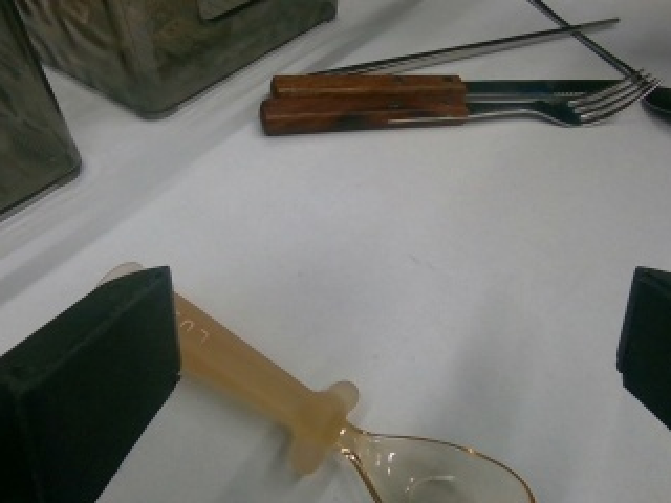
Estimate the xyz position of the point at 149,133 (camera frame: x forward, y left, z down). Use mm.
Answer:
(203, 81, -52)

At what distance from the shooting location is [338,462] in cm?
12.3

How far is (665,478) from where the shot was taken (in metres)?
0.124

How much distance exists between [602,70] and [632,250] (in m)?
0.150

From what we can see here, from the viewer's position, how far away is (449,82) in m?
0.227

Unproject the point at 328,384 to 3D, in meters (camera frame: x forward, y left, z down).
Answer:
(0.136, 0.002, 0.040)

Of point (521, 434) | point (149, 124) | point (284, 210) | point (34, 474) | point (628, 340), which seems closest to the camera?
point (34, 474)

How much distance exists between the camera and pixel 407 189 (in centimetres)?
19.2

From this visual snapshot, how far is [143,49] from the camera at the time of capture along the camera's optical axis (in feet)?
0.610

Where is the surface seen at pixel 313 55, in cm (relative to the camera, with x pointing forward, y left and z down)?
(25.4, 1.2, -10.9)

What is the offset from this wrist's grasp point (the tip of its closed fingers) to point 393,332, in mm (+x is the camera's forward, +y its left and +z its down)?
(36, -4, 19)

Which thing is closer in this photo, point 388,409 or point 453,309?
point 388,409

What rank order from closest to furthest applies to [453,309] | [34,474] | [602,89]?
[34,474]
[453,309]
[602,89]

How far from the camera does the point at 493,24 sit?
0.298 m

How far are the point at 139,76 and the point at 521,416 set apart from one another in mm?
194

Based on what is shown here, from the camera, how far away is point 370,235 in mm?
174

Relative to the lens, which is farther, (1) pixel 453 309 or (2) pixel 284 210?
(2) pixel 284 210

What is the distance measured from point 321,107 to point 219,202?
65 millimetres

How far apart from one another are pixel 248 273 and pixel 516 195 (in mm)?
118

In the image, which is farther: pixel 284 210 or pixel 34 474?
pixel 284 210

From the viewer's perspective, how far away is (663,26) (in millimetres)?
316

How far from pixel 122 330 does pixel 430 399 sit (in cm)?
9.4

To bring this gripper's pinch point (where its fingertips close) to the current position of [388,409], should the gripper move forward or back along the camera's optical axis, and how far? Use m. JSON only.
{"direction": "forward", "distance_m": 0.020}

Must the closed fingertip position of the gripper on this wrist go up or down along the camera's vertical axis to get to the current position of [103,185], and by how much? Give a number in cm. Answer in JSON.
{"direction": "up", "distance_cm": 3.3}

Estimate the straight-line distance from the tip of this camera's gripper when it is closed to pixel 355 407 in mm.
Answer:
44

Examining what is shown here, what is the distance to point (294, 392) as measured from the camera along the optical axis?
126mm
